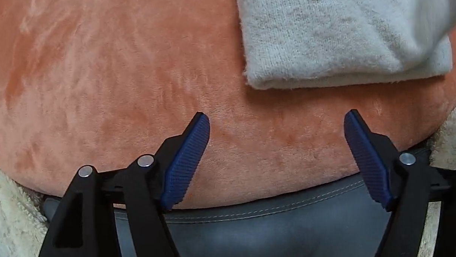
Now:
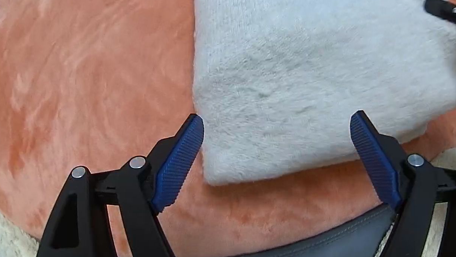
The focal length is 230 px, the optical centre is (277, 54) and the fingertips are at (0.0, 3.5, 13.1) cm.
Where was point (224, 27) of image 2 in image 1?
out of view
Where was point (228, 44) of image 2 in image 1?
out of view
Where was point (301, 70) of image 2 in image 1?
out of view
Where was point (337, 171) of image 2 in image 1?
[377, 93]
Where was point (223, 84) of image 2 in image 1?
out of view
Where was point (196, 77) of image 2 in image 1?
out of view
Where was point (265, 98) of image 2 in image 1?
[316, 1]
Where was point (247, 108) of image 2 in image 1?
[299, 7]
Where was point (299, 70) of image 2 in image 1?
out of view
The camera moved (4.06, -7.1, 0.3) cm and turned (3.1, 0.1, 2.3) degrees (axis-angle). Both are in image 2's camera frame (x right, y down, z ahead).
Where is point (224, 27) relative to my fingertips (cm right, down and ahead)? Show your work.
Match in image 1: out of view, so can't triangulate
Estimated depth ≈ 20.1 cm
Right of the camera = (x - centre x) * depth / focal length = (224 - 277) * 20.1 / 230 = -4.6 cm
Down from the camera = (y - centre y) * depth / focal length = (27 - 54) * 20.1 / 230 = -2.4 cm
From the fingertips = (right, down, depth) - fingertips = (-4.6, -2.4, 20.1) - (0.0, 3.5, 13.1) = (-4.6, -5.9, 7.0) cm
If I closed now, would that point be between the fingertips? no
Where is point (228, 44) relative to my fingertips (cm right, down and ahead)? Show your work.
Match in image 1: out of view, so can't triangulate
Estimated depth ≈ 19.0 cm
Right of the camera = (x - centre x) * depth / focal length = (228 - 277) * 19.0 / 230 = -4.0 cm
Down from the camera = (y - centre y) * depth / focal length = (44 - 54) * 19.0 / 230 = -0.8 cm
From the fingertips = (right, down, depth) - fingertips = (-4.0, -0.8, 19.0) - (0.0, 3.5, 13.1) = (-4.0, -4.3, 5.9) cm
If I closed now, would that point be between the fingertips? no
